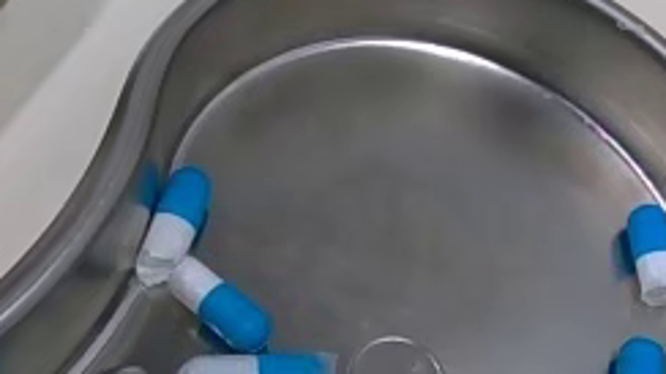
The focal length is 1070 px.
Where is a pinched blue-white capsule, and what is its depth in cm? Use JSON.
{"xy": [227, 312], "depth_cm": 16.8}
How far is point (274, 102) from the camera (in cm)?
19.3
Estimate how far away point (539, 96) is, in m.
0.21
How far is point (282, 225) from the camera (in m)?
0.18
